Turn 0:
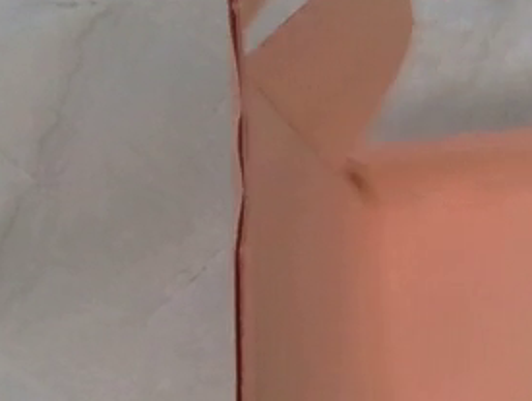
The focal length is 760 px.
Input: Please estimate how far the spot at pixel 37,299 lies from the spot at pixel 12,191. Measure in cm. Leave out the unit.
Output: 4.3
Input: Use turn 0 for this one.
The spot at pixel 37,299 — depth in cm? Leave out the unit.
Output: 27.9
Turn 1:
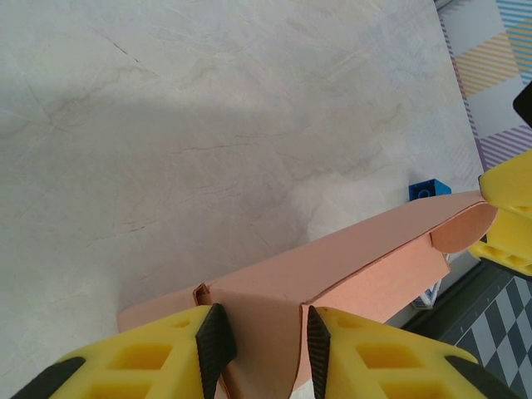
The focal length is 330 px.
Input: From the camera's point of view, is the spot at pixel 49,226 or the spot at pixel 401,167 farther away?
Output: spot at pixel 401,167
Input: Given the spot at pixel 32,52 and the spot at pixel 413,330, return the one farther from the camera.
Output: spot at pixel 413,330
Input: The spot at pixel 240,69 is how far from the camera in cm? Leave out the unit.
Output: 26.4
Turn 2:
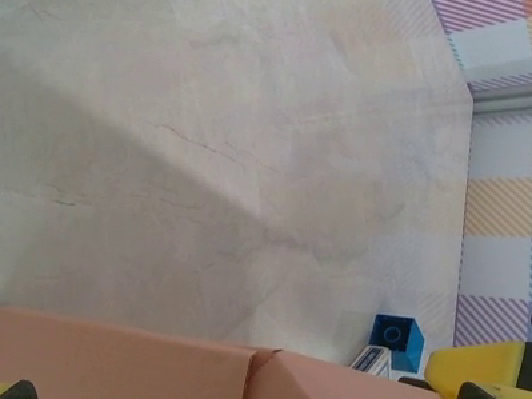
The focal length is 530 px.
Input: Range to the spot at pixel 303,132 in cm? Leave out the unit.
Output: 33.9
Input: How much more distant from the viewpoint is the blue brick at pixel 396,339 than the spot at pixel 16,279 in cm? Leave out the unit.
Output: 25.2
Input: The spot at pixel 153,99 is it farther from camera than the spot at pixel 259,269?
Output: No.
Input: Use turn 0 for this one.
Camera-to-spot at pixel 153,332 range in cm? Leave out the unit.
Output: 26.6
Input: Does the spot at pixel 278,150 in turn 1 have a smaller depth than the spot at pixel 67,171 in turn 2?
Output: No.
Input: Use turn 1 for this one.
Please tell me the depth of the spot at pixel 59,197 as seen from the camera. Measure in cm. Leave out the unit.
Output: 16.6
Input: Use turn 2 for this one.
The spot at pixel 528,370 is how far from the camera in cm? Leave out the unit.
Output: 21.1
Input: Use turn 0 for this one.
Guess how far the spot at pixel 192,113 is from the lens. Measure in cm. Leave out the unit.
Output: 27.5
